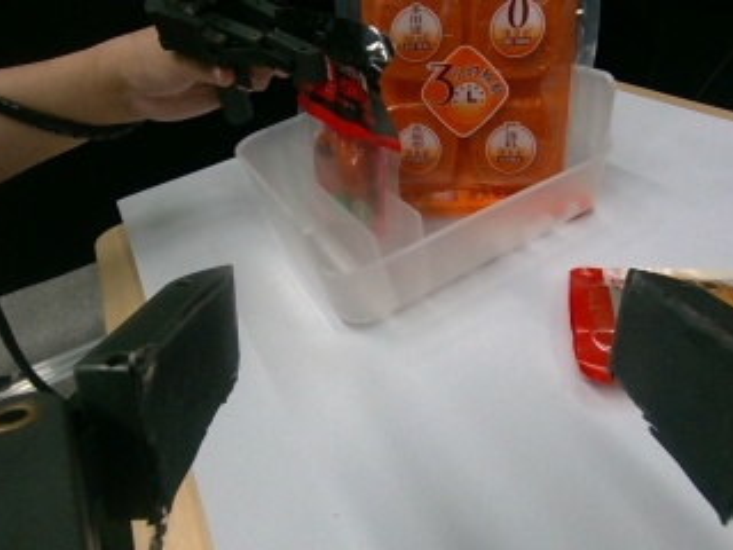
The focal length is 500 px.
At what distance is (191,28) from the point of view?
31.3 cm

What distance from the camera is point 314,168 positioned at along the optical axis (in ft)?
1.162

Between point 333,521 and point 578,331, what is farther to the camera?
point 578,331

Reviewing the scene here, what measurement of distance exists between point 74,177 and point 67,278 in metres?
0.445

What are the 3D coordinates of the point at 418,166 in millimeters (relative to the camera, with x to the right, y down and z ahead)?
(40, -83, 380)

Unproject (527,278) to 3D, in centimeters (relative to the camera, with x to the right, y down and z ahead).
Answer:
(10.6, 0.2, 32.5)

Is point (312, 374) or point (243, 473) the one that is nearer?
point (243, 473)

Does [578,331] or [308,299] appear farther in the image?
[308,299]

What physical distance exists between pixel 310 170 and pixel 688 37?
1402 mm

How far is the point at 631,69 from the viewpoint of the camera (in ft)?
4.694

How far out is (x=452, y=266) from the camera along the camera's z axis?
319mm

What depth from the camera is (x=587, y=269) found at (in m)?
0.306

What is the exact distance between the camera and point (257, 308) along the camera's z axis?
35.3 centimetres

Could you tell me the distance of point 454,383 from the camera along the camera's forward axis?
0.273 m

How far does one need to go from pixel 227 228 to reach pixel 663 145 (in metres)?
0.383

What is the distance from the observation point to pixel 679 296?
0.257 ft

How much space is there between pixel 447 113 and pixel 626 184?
0.153m

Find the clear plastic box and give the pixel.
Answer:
(372,269)
